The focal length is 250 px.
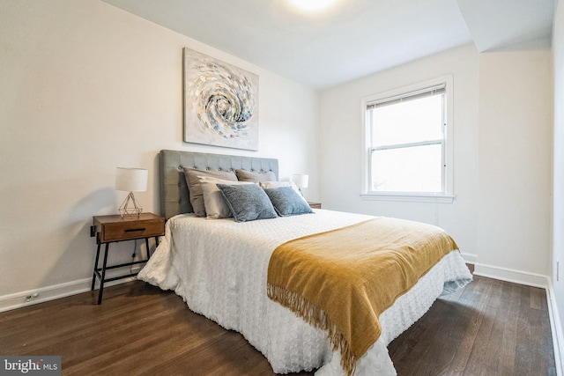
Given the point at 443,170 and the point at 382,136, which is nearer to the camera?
the point at 443,170

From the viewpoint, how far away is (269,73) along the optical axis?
3.67 m

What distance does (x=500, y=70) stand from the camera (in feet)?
8.40

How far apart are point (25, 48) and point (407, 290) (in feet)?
10.5

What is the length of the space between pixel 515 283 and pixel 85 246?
408cm

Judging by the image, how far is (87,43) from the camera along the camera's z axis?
2.21 m

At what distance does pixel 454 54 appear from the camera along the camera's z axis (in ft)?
9.92

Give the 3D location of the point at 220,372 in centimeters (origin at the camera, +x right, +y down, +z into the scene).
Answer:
(-32, 96, 129)

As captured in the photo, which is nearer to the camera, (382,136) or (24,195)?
(24,195)

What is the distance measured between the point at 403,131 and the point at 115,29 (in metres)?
3.58

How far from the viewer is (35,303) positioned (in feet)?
6.57

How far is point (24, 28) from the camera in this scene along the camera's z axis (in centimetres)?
194

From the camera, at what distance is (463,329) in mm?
1671

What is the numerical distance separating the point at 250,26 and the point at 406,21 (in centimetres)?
158

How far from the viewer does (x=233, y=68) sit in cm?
317

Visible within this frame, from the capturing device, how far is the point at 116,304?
2.01 metres

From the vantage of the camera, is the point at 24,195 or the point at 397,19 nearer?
the point at 24,195

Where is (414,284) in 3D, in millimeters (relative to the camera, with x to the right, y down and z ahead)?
(767, 561, 1437)

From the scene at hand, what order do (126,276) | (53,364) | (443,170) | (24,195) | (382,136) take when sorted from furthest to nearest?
1. (382,136)
2. (443,170)
3. (126,276)
4. (24,195)
5. (53,364)

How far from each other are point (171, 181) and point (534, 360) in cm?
300

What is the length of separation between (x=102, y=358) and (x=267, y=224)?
1.26 m

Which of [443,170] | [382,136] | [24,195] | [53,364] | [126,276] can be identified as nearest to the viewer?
[53,364]

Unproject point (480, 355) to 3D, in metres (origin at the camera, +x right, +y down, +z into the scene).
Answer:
(1.15, 0.96, 1.43)
